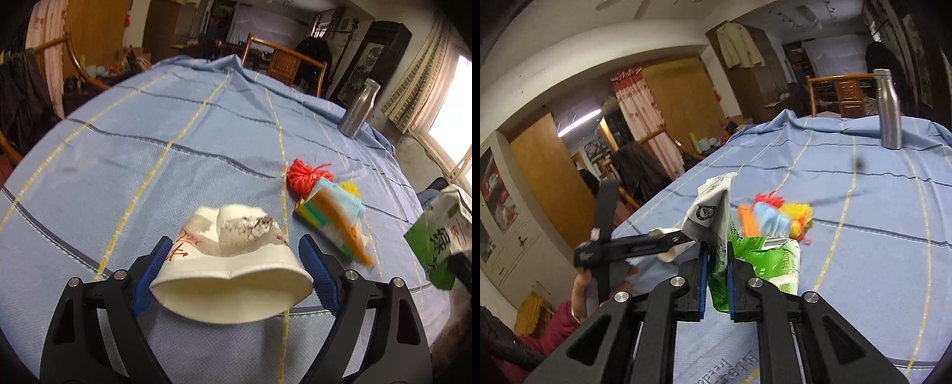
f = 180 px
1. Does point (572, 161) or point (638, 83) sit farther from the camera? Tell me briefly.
Probably point (638, 83).
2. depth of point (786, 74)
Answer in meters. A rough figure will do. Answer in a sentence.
I'd say 3.6 m.
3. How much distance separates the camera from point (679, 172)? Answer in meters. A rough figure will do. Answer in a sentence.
That's 2.1 m.
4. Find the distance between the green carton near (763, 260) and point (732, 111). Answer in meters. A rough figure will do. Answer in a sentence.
That's roughly 2.7 m.
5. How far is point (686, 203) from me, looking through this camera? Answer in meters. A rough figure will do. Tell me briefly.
Around 0.5 m.
